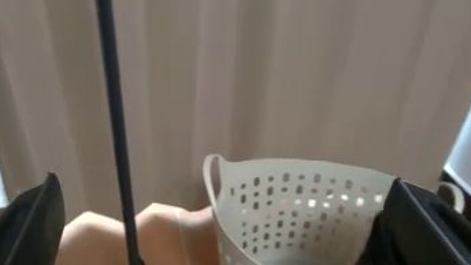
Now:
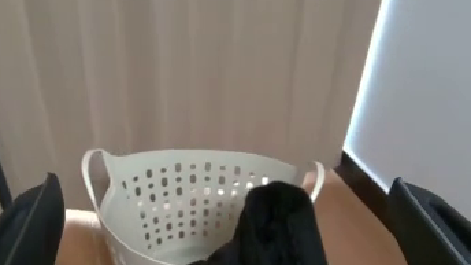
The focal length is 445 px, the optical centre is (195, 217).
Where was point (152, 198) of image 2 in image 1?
[255, 206]
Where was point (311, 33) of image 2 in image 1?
[429, 39]
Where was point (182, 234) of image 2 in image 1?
[278, 244]
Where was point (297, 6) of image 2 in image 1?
[419, 9]
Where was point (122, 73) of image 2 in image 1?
[229, 75]
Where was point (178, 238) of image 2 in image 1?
[274, 248]
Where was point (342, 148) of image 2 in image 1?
[445, 165]
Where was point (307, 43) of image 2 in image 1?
[423, 49]
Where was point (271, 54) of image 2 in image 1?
[384, 59]
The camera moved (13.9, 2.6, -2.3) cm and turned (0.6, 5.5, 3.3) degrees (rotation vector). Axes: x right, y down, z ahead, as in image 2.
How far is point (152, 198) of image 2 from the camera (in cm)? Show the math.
In image 1: (255, 206)
Lens distortion: small
With the camera's turn undone = (255, 206) rotated by (-0.6, -5.5, -3.3) degrees = (211, 209)
Shift in x = 211 - 152 = 59 px
Pixels from centre = 211 - 195 = 16 px
Depth = (focal length * move right - pixels from centre * move ahead) / shift = (445 * 13.9 - 16 * (-2.3)) / 59 = (6185.5 - (-36.8)) / 59 = 6222.3 / 59 = 105.5 cm
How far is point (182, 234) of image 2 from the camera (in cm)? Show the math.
In image 1: (278, 244)
Lens distortion: small
With the camera's turn undone = (278, 244) rotated by (-0.6, -5.5, -3.3) degrees = (236, 245)
Shift in x = 236 - 182 = 54 px
Pixels from centre = 236 - 195 = 41 px
Depth = (focal length * move right - pixels from centre * move ahead) / shift = (445 * 13.9 - 41 * (-2.3)) / 54 = (6185.5 - (-94.3)) / 54 = 6279.8 / 54 = 116.3 cm
